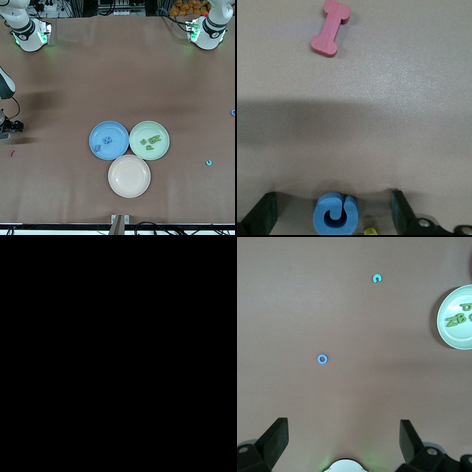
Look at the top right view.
What side-to-side motion aligns the claw with the blue curled letter at pixel [335, 215]? Reply in plain English. The side offset from the fingertips to the blue curled letter at pixel [335, 215] works out to 0.002 m right.
